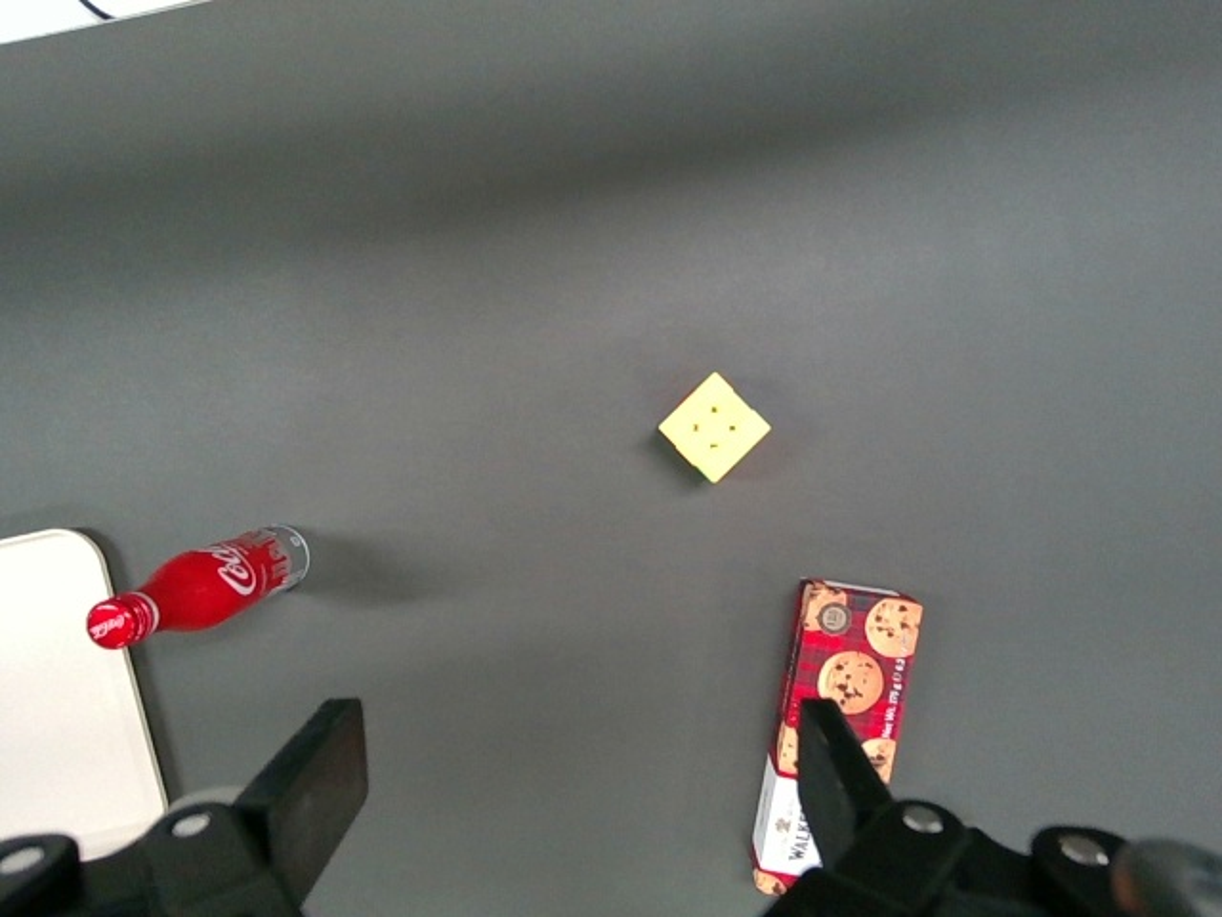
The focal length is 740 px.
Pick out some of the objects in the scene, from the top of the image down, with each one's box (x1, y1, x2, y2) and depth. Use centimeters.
yellow sponge: [659, 373, 769, 483]; 51.4 cm
red coca-cola bottle: [86, 525, 309, 650]; 45.4 cm
white tray: [0, 529, 166, 858]; 59.3 cm
red cookie box: [752, 579, 922, 894]; 53.9 cm

